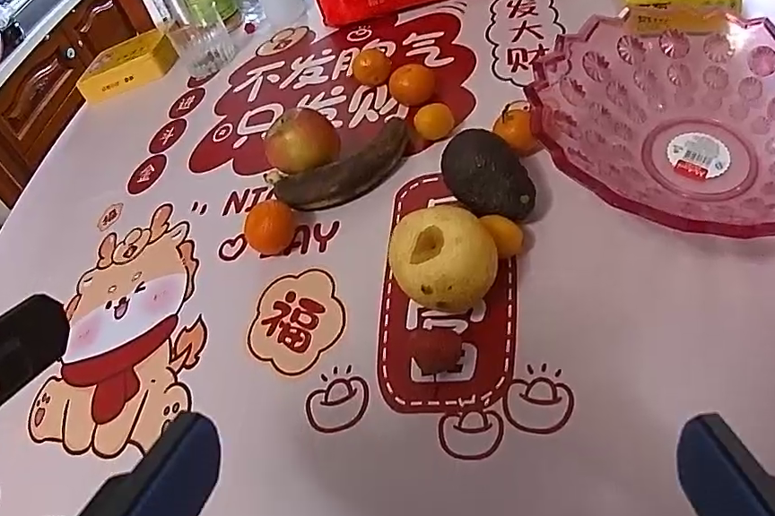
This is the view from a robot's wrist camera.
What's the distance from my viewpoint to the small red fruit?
342 mm
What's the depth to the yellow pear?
339 mm
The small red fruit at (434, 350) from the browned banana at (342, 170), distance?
189 mm
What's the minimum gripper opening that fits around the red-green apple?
66 mm
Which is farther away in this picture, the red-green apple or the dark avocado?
the red-green apple
